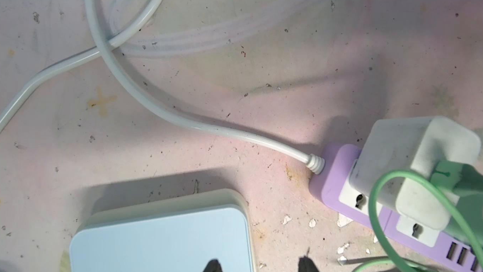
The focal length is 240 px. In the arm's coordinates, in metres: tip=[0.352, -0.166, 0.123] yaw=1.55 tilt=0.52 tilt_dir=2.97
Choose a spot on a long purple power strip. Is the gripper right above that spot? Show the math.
Long purple power strip: pixel (330, 181)
Going straight down, the gripper lands at: (249, 195)
Offset right in the image ≈ 0.059 m
Offset up in the image ≈ 0.015 m
Image right, in the arm's axes = (cos(yaw), sin(yaw)) = (cos(1.55), sin(1.55)) = (0.021, 1.000)
Image up, in the arm's axes = (-sin(yaw), cos(yaw)) = (-1.000, 0.021)
Move = offset right · image right + offset up · image up = 0.059 · (0.021, 1.000) + 0.015 · (-1.000, 0.021) = (-0.014, 0.059) m
New position = tip + move = (0.352, -0.166) + (-0.014, 0.059) = (0.338, -0.107) m
Length of the move = √((-0.014)² + 0.059²) = 0.061 m
Lined up (within 0.02 m)? 0.061 ≥ 0.02, so no
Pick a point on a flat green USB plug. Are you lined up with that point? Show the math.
Flat green USB plug: pixel (461, 178)
Going straight down, the gripper lands at: (249, 195)
Offset right in the image ≈ 0.097 m
Offset up in the image ≈ 0.028 m
Image right, in the arm's axes = (cos(yaw), sin(yaw)) = (cos(1.55), sin(1.55)) = (0.021, 1.000)
Image up, in the arm's axes = (-sin(yaw), cos(yaw)) = (-1.000, 0.021)
Move = offset right · image right + offset up · image up = 0.097 · (0.021, 1.000) + 0.028 · (-1.000, 0.021) = (-0.026, 0.098) m
New position = tip + move = (0.352, -0.166) + (-0.026, 0.098) = (0.326, -0.068) m
Length of the move = √((-0.026)² + 0.098²) = 0.101 m
Lined up (within 0.02 m)? 0.101 ≥ 0.02, so no
